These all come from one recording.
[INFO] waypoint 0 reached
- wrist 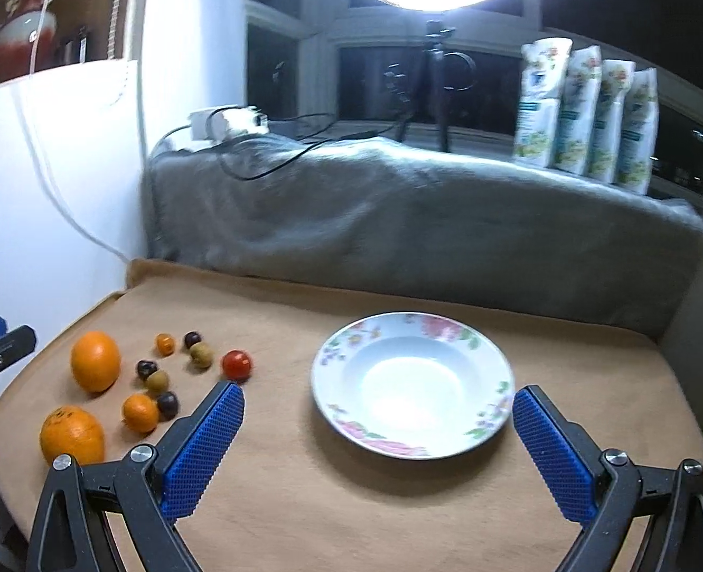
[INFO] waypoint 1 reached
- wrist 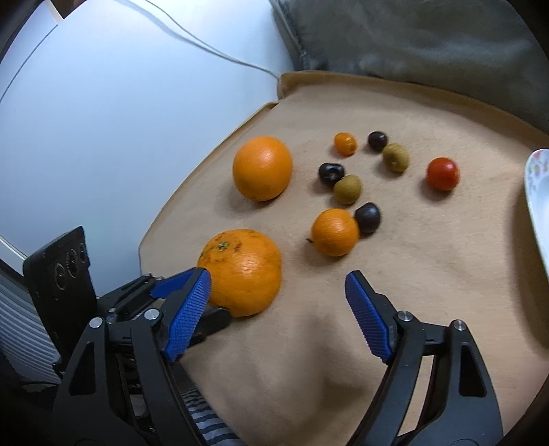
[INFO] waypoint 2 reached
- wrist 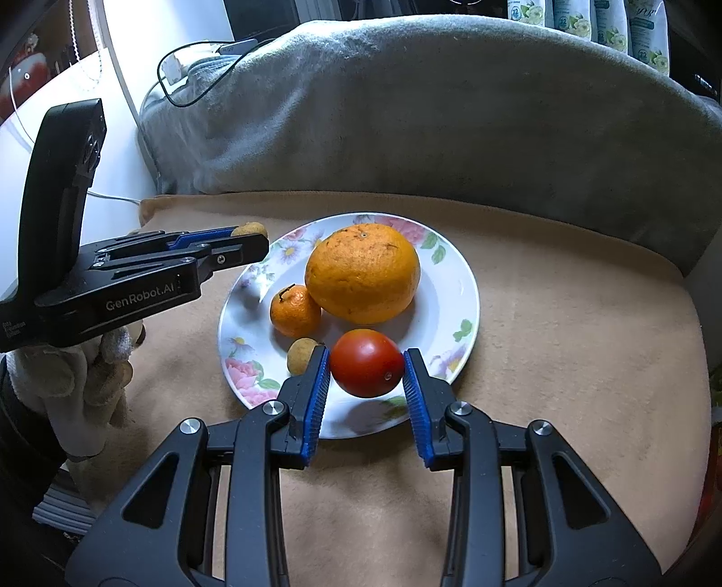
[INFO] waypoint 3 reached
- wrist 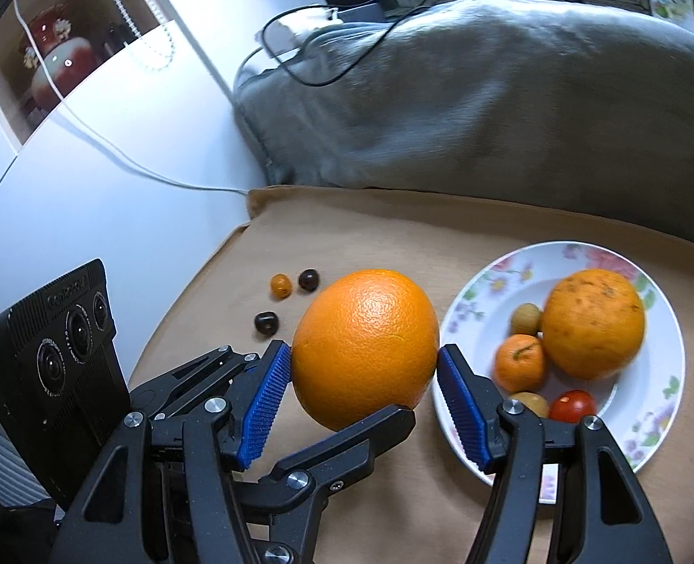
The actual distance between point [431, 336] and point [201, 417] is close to 8.8 cm.
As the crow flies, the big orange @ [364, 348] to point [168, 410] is 10.3 cm.
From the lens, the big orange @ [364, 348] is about 10.3 cm away.
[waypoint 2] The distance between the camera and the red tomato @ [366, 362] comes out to 10.7 cm.
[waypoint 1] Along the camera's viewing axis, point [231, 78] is 28.8 cm out.
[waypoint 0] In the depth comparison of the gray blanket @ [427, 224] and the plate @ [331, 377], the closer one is the plate.
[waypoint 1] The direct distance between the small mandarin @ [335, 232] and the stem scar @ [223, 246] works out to 8.2 cm.
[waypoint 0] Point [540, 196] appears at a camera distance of 29.7 cm.
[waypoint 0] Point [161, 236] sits 48.7 cm from the camera.
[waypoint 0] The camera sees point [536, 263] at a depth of 33.1 cm.
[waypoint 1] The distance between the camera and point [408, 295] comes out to 12.3 cm.
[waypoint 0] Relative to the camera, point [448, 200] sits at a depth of 32.8 cm.
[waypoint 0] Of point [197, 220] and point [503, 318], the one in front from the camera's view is point [503, 318].
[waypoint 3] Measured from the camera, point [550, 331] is 13.6 cm away.
